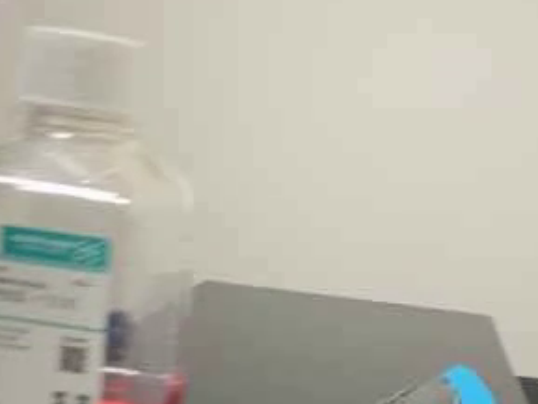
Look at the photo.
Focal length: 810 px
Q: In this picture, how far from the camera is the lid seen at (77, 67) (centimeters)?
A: Estimated at 27 centimeters.
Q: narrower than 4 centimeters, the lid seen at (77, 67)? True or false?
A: true
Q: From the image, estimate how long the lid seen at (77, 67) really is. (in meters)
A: It measures roughly 0.04 meters.
